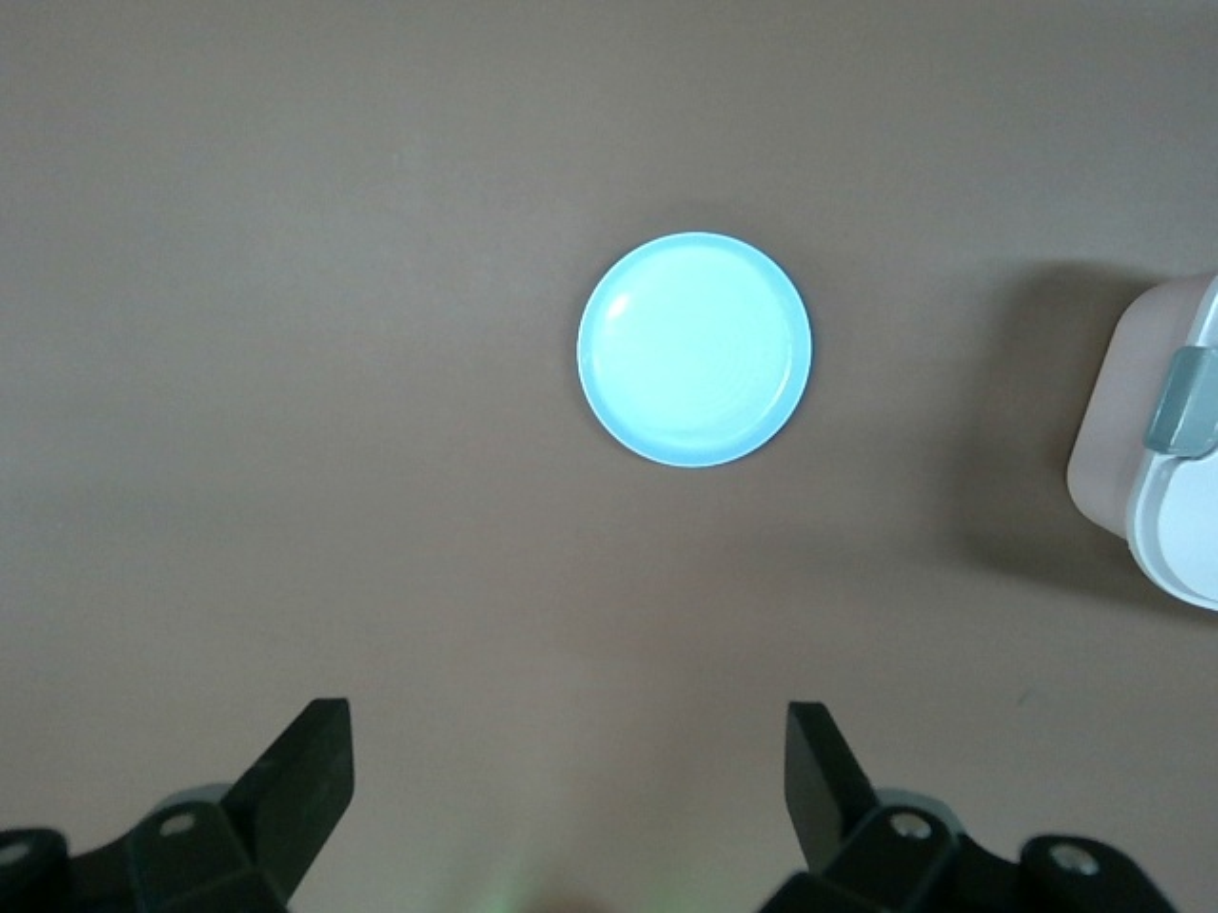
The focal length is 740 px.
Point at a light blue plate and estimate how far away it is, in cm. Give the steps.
Pixel: (695, 331)
Opposite edges: (610, 433), (777, 266)
Apparent size = √((777 - 610)² + (433 - 266)²) = 236 px
Physical size ≈ 18.7 cm
Depth = focal length × physical size / apparent size = 740 × 18.7 / 236 = 58.6 cm
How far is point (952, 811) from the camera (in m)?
0.655
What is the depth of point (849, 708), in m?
0.646
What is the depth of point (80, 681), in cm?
70.3
